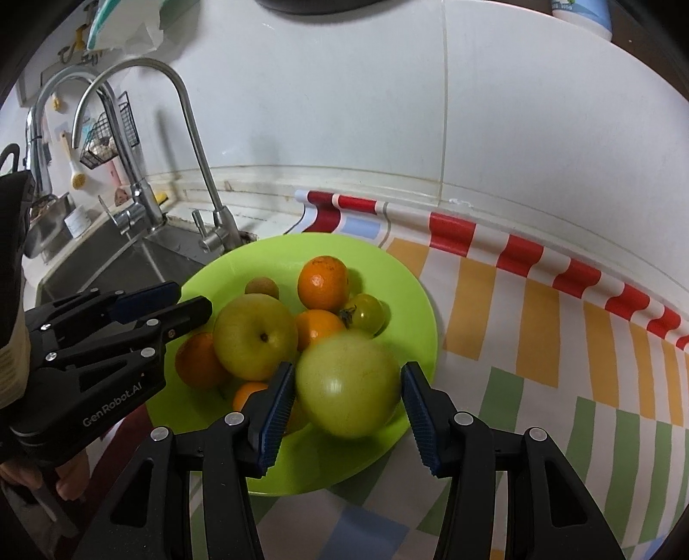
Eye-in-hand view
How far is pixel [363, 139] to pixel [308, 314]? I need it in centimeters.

Approx. 18.5 cm

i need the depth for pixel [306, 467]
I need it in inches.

Approx. 4.5 in

